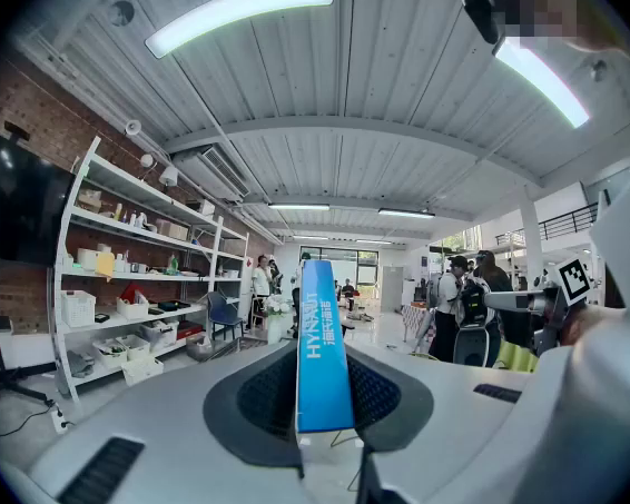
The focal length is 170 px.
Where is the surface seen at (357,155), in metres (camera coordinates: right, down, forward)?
(0.585, -1.345, 2.113)

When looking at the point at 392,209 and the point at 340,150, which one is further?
the point at 392,209

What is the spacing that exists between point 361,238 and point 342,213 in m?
1.430

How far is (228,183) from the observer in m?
2.498

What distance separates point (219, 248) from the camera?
3.288 meters

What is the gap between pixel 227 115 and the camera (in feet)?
4.901

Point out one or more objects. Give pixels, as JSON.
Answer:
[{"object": "box", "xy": [323, 347]}]

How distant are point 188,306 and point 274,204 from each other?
2.216 m

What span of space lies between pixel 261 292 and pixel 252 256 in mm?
2003

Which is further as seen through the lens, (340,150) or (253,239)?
(253,239)

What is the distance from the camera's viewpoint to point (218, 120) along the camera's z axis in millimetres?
1554

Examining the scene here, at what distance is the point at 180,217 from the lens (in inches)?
80.13

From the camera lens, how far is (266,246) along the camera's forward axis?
5.862m

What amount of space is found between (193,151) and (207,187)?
821mm

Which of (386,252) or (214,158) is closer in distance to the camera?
(214,158)

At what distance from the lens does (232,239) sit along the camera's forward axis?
3.702m

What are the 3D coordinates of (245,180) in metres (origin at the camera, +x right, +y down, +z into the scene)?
(-1.314, -1.356, 2.939)

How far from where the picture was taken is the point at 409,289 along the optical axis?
5.457 meters
